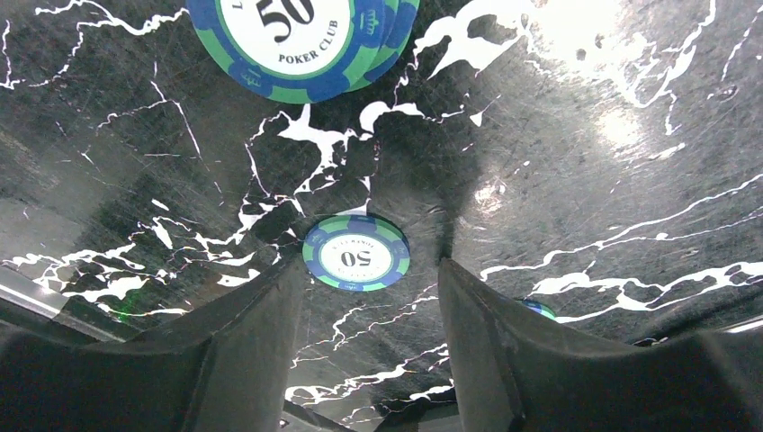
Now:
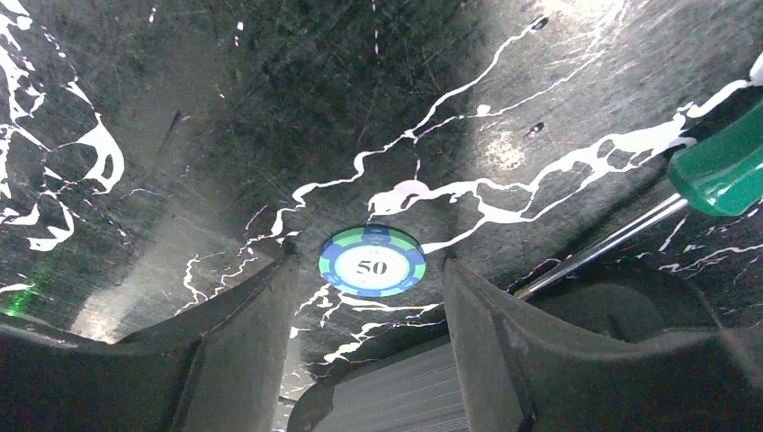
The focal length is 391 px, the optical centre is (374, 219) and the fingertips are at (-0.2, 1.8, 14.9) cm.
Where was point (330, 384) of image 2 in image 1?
[412, 421]
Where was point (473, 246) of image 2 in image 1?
[596, 322]
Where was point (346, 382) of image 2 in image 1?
[431, 421]
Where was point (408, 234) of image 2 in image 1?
[552, 309]
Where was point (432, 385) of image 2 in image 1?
out of view
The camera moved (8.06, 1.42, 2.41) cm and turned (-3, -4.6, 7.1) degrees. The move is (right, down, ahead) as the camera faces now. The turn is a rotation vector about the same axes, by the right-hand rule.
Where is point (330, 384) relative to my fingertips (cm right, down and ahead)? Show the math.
In image 1: (412, 421)
Lens distortion: small
With the camera's turn undone = (412, 421) rotated by (3, 4.6, -7.1) degrees = (466, 390)
Disparity in x = 466 - 330 = 136 px
Pixels from centre = 466 - 374 = 92 px
Depth = (focal length * move right - pixels from centre * move ahead) / disparity = (391 * 8.06 - 92 * 2.41) / 136 = (3151.46 - 221.72) / 136 = 2929.74 / 136 = 21.5 cm
Right of the camera = (x - centre x) * depth / focal length = (330 - 374) * 21.5 / 391 = -2.4 cm
Down from the camera = (y - centre y) * depth / focal length = (384 - 219) * 21.5 / 391 = 9.1 cm
From the fingertips = (right, down, depth) - fingertips = (-2.4, 9.1, 21.5) - (-0.2, 1.8, 14.9) = (-2.2, 7.3, 6.6) cm
If I closed now, would that point be between the fingertips? no
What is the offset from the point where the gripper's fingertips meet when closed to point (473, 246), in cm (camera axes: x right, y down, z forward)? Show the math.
In image 1: (596, 322)
Lens distortion: small
With the camera's turn undone = (596, 322) rotated by (3, 4.6, -7.1) degrees = (647, 274)
Disparity in x = 647 - 473 = 174 px
Pixels from centre = 647 - 374 = 273 px
Depth = (focal length * move right - pixels from centre * move ahead) / disparity = (391 * 8.06 - 273 * 2.41) / 174 = (3151.46 - 657.93) / 174 = 2493.53 / 174 = 14.3 cm
Right of the camera = (x - centre x) * depth / focal length = (473 - 374) * 14.3 / 391 = 3.6 cm
Down from the camera = (y - centre y) * depth / focal length = (246 - 219) * 14.3 / 391 = 1.0 cm
From the fingertips = (right, down, depth) - fingertips = (3.6, 1.0, 14.3) - (-0.2, 1.8, 14.9) = (3.8, -0.8, -0.6) cm
If I closed now, would that point be between the fingertips? maybe
